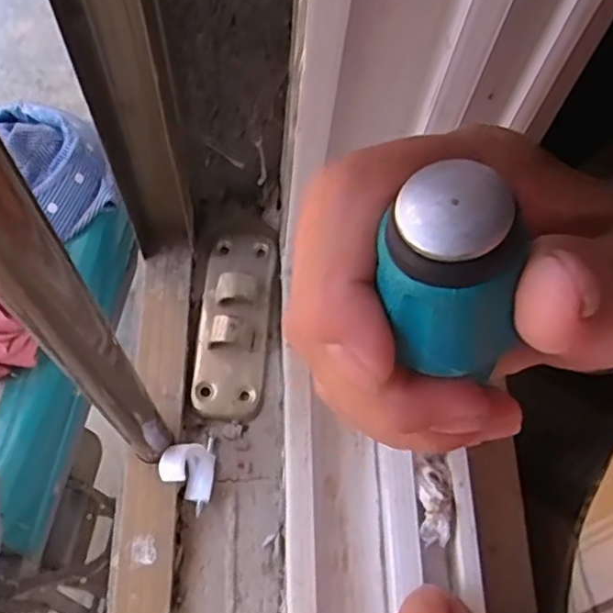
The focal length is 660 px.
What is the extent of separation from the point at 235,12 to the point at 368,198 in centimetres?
17.4

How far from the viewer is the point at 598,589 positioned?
25.9cm

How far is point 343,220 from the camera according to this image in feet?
0.431

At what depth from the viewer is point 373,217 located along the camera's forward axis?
0.131 meters

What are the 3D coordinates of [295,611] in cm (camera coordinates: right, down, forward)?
(-0.5, 12.5, 26.7)

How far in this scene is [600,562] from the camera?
0.854 ft

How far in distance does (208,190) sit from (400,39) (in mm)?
164

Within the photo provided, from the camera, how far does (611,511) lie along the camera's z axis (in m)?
0.259

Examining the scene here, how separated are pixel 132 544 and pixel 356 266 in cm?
21.7

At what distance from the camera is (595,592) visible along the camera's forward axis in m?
0.260

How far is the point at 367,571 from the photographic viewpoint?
29.7 centimetres

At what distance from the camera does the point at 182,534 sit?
0.306 m

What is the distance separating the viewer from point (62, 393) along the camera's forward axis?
2.461ft

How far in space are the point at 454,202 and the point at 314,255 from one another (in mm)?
31

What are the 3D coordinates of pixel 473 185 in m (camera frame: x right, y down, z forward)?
(0.028, -0.020, 0.116)

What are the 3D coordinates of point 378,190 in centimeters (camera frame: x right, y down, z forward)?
(1.4, -2.3, 13.2)

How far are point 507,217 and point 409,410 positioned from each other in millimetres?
54
